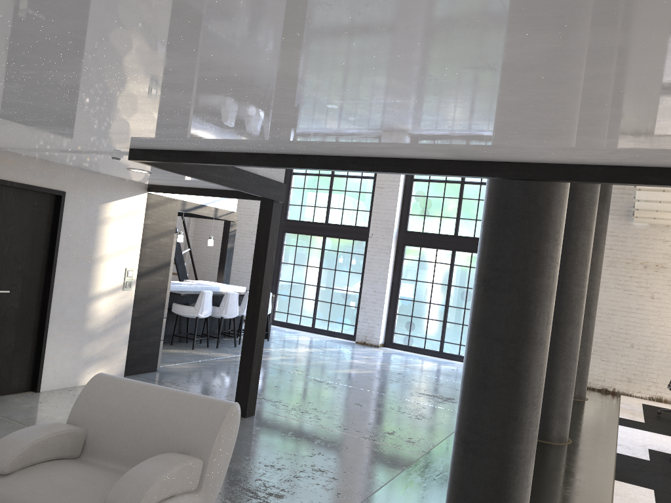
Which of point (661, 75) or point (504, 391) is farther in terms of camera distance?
point (504, 391)

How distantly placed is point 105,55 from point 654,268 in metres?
10.1

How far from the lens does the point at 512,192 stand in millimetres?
3665

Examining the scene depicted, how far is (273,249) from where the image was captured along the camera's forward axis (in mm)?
5914

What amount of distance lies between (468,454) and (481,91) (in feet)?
8.43

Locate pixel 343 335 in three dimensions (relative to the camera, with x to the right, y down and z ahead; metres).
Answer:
(0.17, 1.64, 12.82)

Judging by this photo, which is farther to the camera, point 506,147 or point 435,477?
point 435,477

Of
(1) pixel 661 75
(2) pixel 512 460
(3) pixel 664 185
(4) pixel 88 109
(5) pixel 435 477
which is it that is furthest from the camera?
(5) pixel 435 477

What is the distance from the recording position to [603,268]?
1032 cm

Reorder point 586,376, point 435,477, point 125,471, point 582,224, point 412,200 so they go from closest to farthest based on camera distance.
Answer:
point 125,471
point 435,477
point 582,224
point 586,376
point 412,200

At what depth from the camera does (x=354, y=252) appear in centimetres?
1289

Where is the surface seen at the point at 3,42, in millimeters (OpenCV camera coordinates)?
(-1171, -768, 2049)

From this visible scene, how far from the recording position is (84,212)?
603cm

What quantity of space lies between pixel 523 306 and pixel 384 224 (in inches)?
343

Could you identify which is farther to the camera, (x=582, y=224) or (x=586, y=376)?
(x=586, y=376)

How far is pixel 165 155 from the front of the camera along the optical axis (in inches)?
158

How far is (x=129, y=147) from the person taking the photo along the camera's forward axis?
161 inches

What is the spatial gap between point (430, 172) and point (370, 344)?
9.37 m

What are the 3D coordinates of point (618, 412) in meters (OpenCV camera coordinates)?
(4.16, 2.23, 8.54)

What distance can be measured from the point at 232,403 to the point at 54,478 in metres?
0.96

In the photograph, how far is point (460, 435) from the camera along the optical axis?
379cm

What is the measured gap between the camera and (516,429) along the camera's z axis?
142 inches

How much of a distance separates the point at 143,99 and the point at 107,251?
411 centimetres
